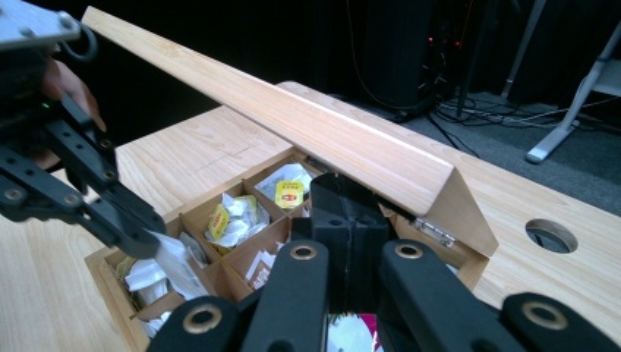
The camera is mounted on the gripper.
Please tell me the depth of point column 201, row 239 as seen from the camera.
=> 26.9 centimeters.
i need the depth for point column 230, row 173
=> 45.1 centimeters.
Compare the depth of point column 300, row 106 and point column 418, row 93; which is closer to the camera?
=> Point column 300, row 106.
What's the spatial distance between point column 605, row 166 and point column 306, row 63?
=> 151.7 centimeters.
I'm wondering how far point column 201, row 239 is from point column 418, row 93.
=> 167.9 centimeters.
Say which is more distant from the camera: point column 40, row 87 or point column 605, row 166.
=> Point column 605, row 166.
